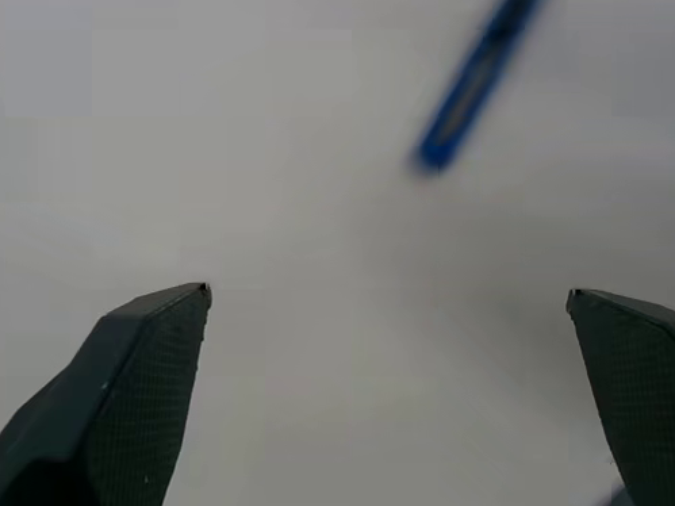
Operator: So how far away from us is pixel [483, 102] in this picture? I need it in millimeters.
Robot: 206mm.
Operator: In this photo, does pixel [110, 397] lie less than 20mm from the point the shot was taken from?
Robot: No.
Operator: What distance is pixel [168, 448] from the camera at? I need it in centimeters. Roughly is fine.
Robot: 8cm.
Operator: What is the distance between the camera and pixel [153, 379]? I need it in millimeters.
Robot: 74mm.
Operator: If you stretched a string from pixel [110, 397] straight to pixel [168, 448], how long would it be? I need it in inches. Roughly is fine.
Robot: 1in.
